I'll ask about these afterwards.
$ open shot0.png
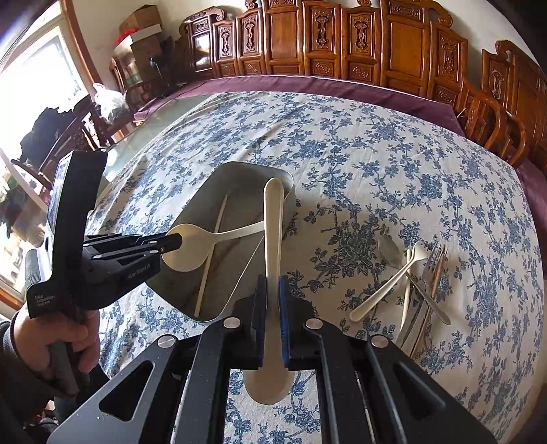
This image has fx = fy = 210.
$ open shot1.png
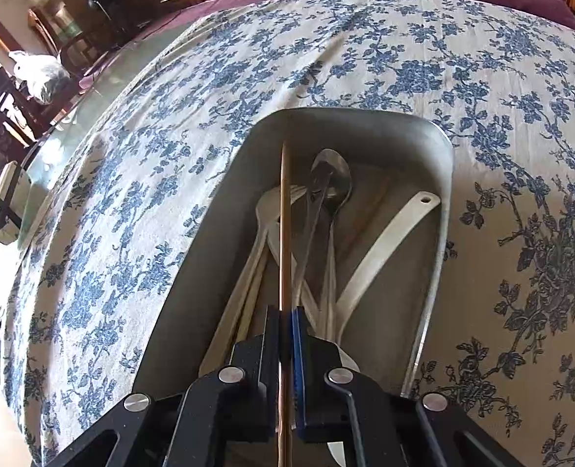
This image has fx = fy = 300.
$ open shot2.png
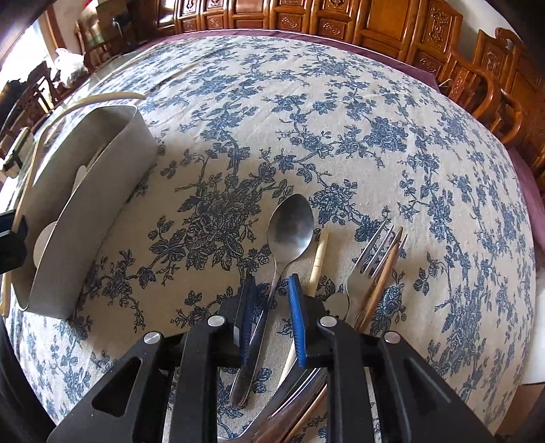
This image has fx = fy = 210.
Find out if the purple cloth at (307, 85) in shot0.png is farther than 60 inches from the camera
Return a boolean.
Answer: False
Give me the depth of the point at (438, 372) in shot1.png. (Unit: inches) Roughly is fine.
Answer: 5 inches.
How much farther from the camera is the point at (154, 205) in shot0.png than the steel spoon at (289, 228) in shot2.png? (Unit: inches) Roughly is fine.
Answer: 9 inches.
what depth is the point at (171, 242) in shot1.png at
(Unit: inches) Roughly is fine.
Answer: 9 inches.
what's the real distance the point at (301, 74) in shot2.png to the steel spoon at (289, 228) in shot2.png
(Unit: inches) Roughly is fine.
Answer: 10 inches.
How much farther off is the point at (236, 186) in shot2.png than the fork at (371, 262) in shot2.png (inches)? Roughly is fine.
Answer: 1 inch.
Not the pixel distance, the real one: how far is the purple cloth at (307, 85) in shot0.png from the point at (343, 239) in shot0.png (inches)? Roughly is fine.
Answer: 37 inches.
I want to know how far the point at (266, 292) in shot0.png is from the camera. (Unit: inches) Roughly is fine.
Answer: 4 inches.
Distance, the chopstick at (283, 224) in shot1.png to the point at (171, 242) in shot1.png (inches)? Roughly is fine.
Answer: 5 inches.
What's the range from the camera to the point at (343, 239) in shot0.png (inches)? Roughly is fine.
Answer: 10 inches.
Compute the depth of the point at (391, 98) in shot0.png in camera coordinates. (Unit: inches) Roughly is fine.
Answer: 27 inches.
